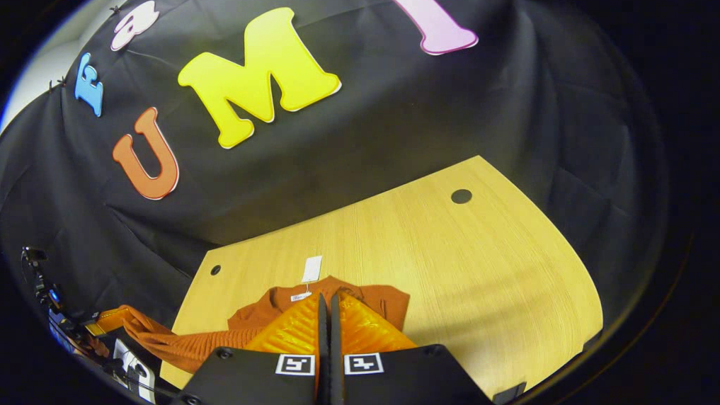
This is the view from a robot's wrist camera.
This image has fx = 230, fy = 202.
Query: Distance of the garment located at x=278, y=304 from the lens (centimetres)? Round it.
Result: About 46 cm.
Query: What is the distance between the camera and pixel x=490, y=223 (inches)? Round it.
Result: That's 17 in.
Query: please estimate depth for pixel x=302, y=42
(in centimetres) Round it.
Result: 39 cm from the camera.
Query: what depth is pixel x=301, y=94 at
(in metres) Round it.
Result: It's roughly 0.46 m from the lens.
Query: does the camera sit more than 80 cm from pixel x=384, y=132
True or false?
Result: False
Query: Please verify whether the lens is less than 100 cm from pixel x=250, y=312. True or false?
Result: True
